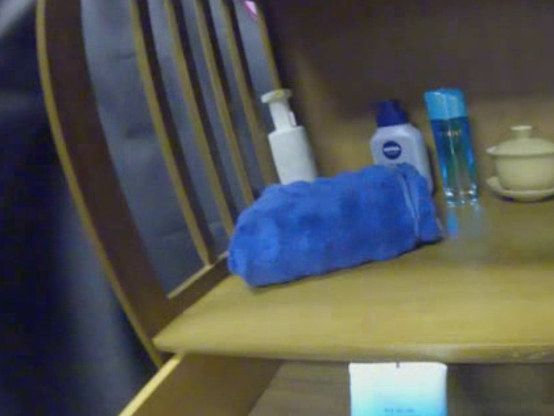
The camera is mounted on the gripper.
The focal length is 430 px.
> I'd like the distance from the camera to the blue cap at (392, 112). Measure in inches. Return JSON.
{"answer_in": 18.5}
> If I'm looking through this camera, how far away is the folded blue towel at (331, 221), in inches? Return JSON.
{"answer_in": 12.9}
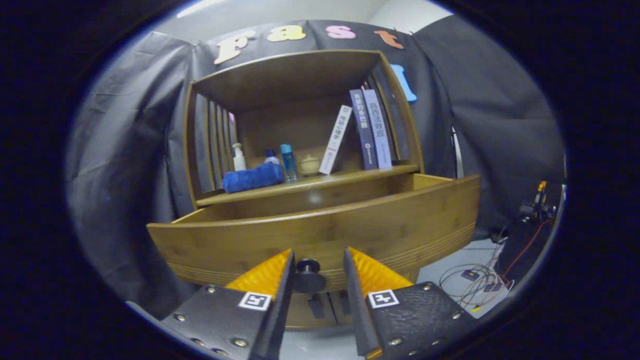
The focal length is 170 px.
> I'd like the distance from the camera to the drawer at (316, 233). Measure in inches. Return JSON.
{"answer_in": 6.5}
> If I'm looking through this camera, how far away is the wooden cabinet at (296, 84), in inches? Return JSON.
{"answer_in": 20.2}
